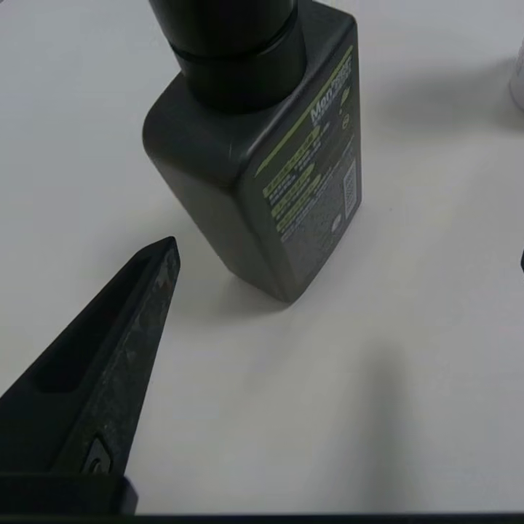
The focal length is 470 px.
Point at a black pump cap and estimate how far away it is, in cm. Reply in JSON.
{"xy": [236, 37], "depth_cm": 10.1}
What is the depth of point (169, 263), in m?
0.116
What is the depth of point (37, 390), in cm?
7.5
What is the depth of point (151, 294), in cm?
10.2
